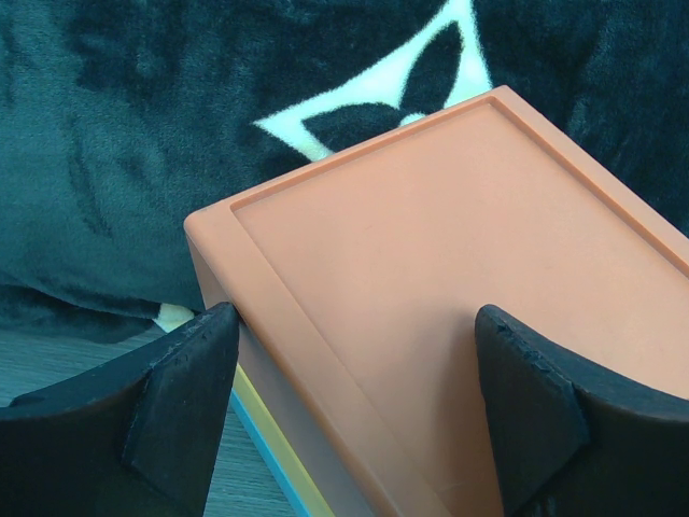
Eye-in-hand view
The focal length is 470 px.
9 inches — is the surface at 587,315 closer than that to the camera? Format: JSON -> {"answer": true}
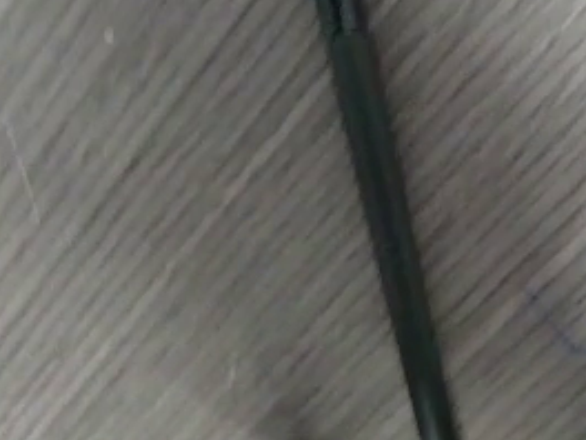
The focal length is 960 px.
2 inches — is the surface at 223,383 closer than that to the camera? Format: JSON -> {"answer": false}
